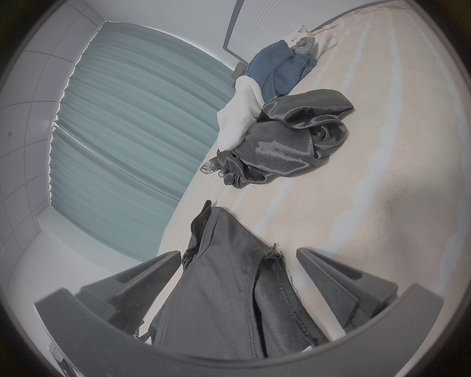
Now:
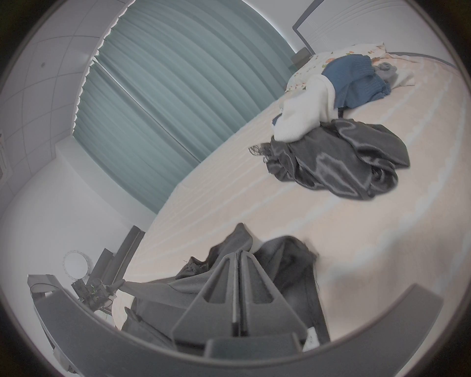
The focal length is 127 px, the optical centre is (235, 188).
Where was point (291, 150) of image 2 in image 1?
[235, 155]
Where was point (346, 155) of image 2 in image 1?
[278, 132]
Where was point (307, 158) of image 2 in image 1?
[248, 155]
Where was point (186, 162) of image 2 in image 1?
[167, 205]
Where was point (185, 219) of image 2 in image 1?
hidden
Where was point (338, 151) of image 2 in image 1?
[270, 133]
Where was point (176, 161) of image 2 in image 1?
[157, 207]
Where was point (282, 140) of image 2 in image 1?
[226, 149]
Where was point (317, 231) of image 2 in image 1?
[281, 222]
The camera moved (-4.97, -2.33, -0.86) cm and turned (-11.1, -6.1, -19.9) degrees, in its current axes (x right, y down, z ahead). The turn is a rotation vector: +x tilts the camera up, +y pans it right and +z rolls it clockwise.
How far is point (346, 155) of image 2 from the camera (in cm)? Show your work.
In image 1: (278, 132)
Lens distortion: too large to triangulate
Estimated depth ≈ 11.9 cm
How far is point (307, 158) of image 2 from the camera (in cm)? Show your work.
In image 1: (248, 155)
Lens distortion: too large to triangulate
Estimated depth ≈ 17.6 cm
